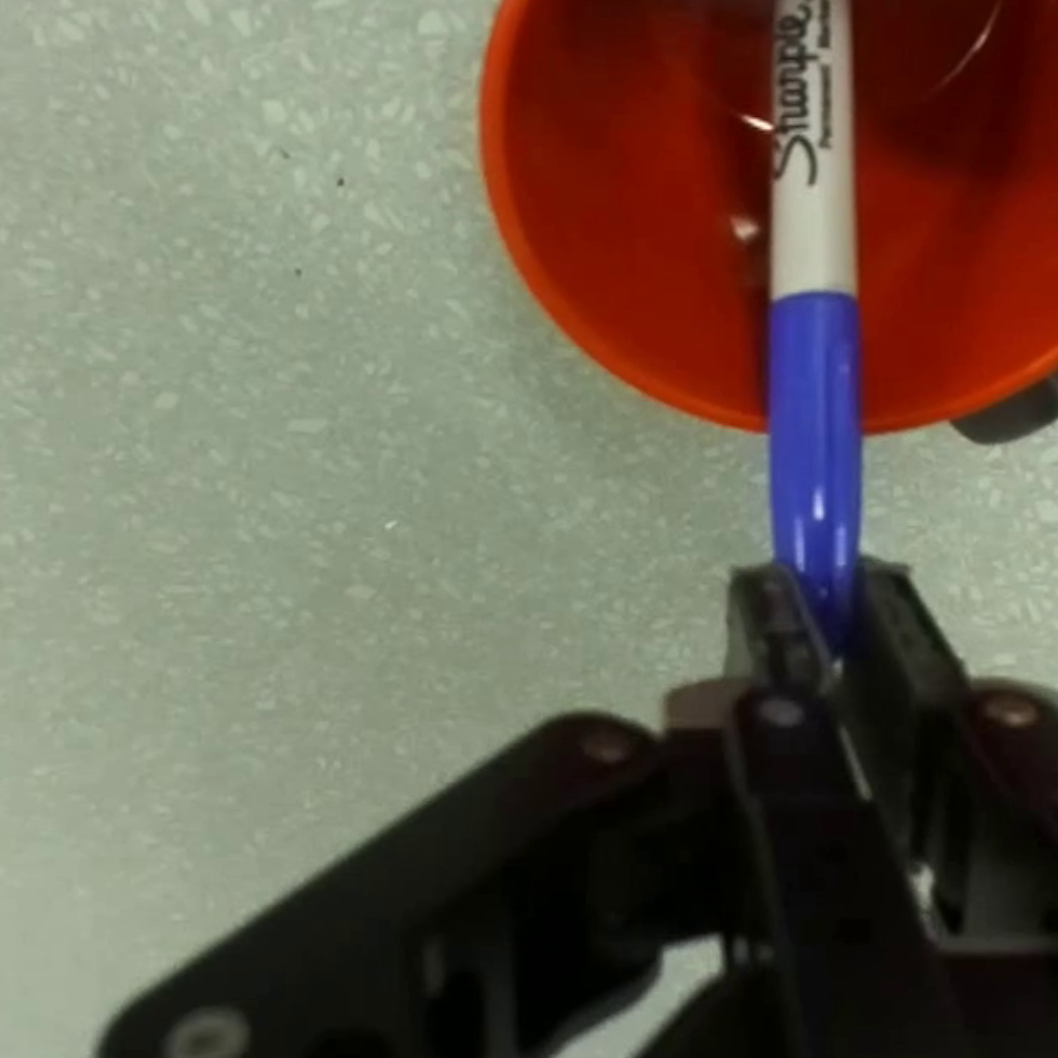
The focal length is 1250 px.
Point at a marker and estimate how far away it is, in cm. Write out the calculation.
Pixel: (812, 22)
Edge pixels: (771, 267), (854, 267)
Span in the image = 854 - 771 = 83 px
Actual span: about 1.2 cm
Distance from the camera = focal length * actual span / span in the image = 1250 * 1.2 / 83 = 18.1 cm
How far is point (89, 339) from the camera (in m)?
0.301
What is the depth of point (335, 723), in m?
0.385
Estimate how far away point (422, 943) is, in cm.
9.4
